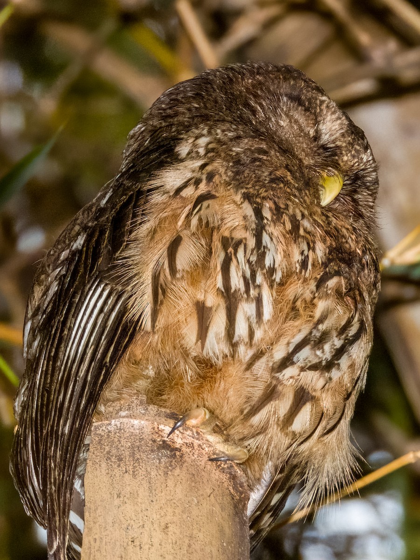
What's the end-to-end length of the owl near (212, 294) in meters?
Answer:
~0.210 m.
Give me the width of the owl near (212, 294), please. [meters]
Answer:
~0.128 m.
How far off is the owl near (212, 294) from whoever took this picture in meters?
Answer:
~0.353 m.
